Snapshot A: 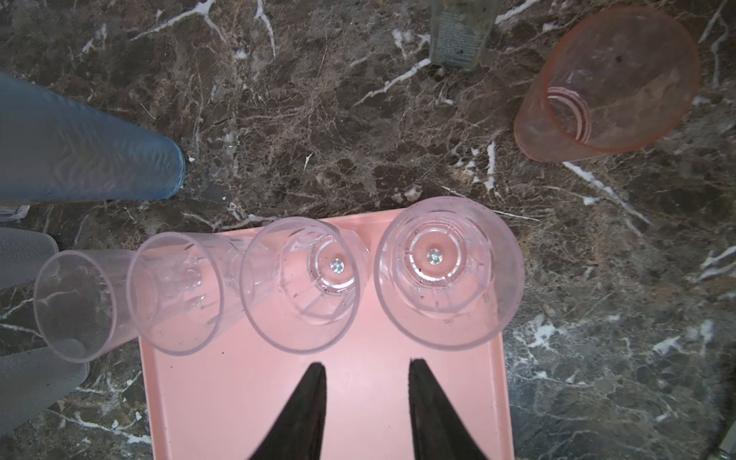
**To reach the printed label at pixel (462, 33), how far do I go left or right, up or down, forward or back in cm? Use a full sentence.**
In the end effector's own frame, reaching the printed label at pixel (462, 33) takes a move of 7 cm to the right, 12 cm up and 16 cm forward.

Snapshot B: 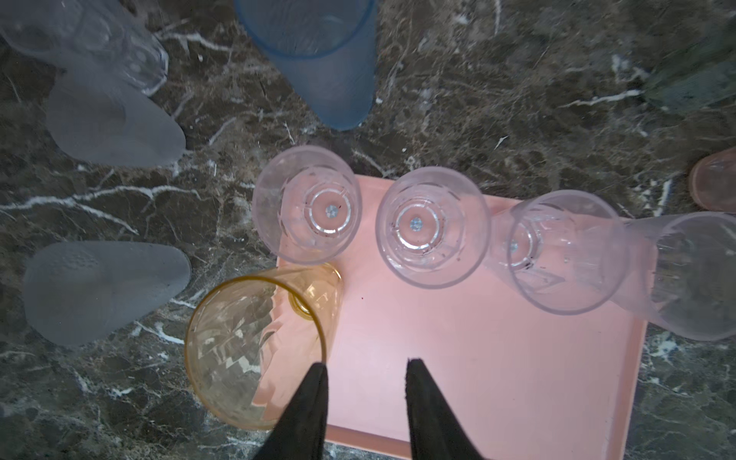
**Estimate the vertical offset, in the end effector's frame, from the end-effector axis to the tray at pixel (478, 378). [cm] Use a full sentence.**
In gripper coordinates, the vertical delta from the gripper's pointing axis to the tray at pixel (478, 378) is 17 cm down.

